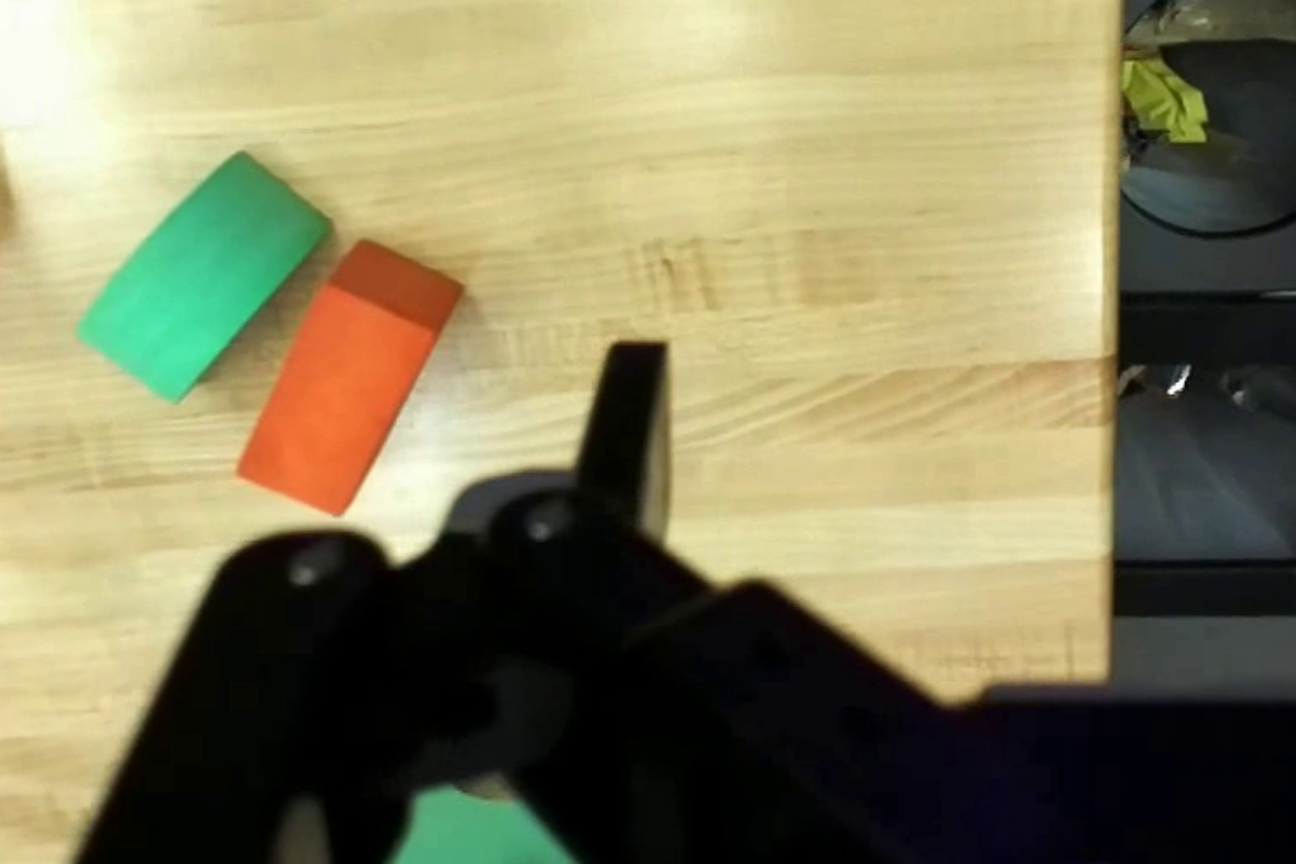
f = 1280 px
The span of the green half-round along its longest direction is 0.072 meters.
The longest visible dimension of the short red block is 0.081 meters.
Given the worktop and the bin, the farther one from the lens is the bin.
By my estimate, the green half-round is 0.370 meters from the camera.
A grasp on the short red block requires a jaw opening of about 0.036 meters.
The green half-round is roughly 0.037 meters across.
